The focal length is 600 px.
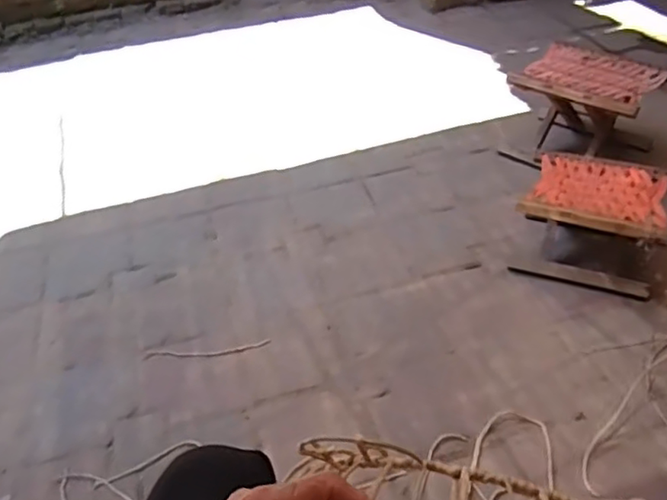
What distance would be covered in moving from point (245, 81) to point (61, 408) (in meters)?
1.532

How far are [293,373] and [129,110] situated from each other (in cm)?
137.4

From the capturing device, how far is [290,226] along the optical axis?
1.526 meters

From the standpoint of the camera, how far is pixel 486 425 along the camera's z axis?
1.034m

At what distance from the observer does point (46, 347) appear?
124.4cm

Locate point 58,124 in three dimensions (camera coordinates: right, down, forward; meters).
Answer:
(-0.930, -0.424, 2.030)

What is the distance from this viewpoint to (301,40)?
2.499 meters

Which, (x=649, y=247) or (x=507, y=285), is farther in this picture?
(x=507, y=285)

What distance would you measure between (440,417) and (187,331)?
0.543 metres

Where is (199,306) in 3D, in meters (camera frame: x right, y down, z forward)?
(-0.293, 0.124, 1.309)

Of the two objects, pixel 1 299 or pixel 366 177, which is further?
pixel 366 177

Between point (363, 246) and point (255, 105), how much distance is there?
40.19 inches

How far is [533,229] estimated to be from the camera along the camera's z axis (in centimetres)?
141.5

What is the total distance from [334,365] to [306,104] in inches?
50.17

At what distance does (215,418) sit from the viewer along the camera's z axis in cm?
109.6

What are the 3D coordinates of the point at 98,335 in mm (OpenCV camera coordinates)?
(-495, 181, 1263)

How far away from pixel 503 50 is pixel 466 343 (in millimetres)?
1477

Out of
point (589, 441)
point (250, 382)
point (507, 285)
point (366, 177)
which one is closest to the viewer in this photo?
point (589, 441)

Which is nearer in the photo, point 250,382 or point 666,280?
point 250,382

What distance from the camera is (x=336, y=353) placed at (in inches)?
46.42

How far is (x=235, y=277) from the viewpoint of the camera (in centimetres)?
137.5

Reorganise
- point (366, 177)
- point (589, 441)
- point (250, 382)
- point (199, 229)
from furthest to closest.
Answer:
point (366, 177) → point (199, 229) → point (250, 382) → point (589, 441)

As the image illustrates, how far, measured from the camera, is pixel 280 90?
2247 millimetres
